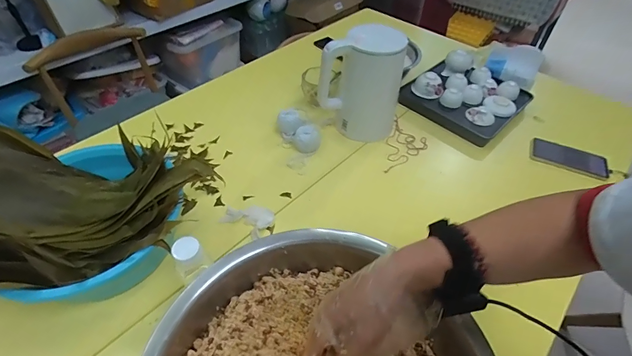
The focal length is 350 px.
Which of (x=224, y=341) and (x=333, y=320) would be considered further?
(x=224, y=341)

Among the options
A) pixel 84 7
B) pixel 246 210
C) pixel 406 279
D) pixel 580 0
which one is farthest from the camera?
pixel 580 0

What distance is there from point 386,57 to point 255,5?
130.9 centimetres

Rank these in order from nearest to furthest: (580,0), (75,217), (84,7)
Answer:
1. (75,217)
2. (84,7)
3. (580,0)

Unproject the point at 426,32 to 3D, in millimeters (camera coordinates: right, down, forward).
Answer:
(345, -454, 1081)

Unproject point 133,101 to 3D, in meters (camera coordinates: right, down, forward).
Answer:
(-0.814, -0.341, 1.547)

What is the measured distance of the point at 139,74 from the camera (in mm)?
1673

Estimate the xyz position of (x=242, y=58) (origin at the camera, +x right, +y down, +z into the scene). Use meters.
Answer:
(-0.396, -0.644, 1.868)

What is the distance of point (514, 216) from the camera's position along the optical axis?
345 mm

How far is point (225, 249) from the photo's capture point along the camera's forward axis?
2.104ft

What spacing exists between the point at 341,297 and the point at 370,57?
506 mm

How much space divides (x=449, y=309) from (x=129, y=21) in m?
1.64

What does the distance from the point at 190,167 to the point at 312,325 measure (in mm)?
368

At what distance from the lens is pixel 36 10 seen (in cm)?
128.8

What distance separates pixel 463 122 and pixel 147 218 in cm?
71.2

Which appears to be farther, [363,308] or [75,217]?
[75,217]

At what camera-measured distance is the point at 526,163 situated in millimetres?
813

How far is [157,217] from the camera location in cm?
53.4

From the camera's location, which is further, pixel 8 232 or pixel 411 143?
pixel 411 143

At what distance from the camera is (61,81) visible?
4.949 feet

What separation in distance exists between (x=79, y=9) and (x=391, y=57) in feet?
4.35

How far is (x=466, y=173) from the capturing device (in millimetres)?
801

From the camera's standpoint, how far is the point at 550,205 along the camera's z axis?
1.133 feet
